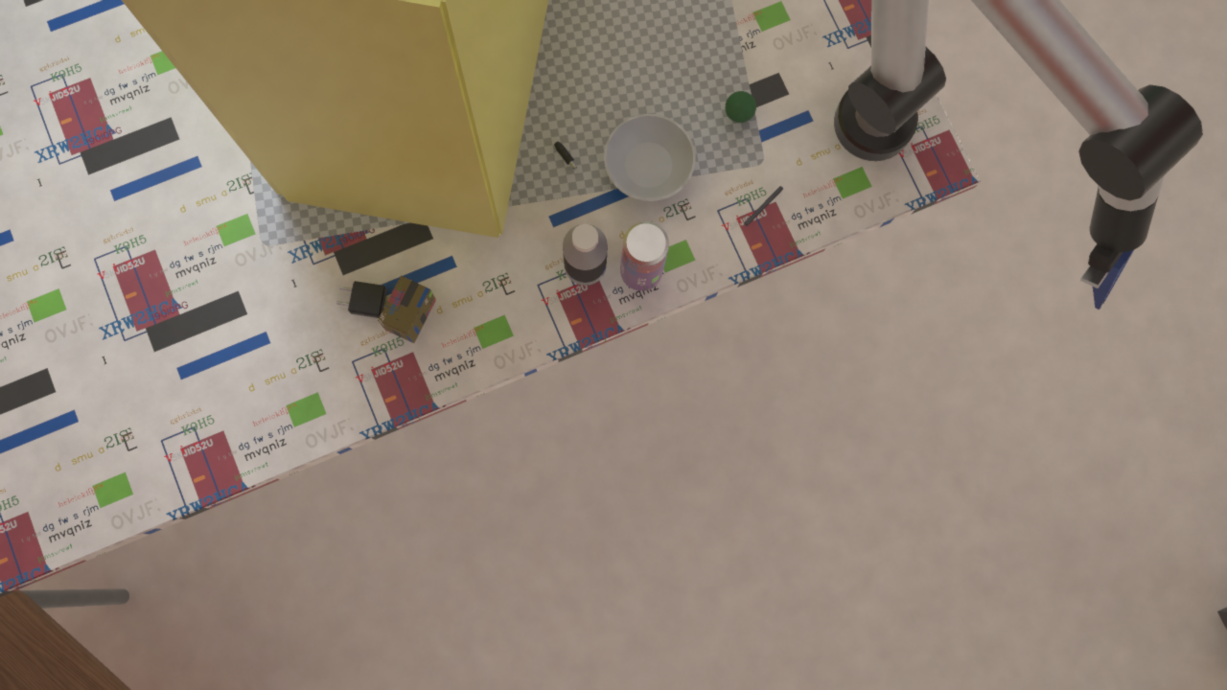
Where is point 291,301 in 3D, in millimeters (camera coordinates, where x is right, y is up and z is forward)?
(-398, 54, 1538)

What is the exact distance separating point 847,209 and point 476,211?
18.63 inches

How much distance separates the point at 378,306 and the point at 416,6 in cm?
63.6

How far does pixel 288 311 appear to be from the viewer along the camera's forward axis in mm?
1536

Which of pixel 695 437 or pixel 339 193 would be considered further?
pixel 695 437

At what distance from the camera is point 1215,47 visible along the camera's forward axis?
2.476 metres

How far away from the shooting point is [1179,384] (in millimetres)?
2346

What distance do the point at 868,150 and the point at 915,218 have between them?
880 millimetres

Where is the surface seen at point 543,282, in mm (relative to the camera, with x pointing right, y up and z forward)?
(-88, 78, 1549)

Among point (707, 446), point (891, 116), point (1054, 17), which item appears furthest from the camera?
point (707, 446)

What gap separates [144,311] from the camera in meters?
1.532

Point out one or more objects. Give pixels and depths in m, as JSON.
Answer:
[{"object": "box", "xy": [406, 309], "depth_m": 1.479}]

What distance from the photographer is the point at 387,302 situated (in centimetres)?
148.0

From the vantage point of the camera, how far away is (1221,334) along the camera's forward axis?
2.366 meters

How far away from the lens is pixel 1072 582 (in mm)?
2273

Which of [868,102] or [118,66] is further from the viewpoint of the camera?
[118,66]

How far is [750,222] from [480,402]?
0.895 meters

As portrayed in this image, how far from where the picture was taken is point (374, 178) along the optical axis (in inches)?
55.07
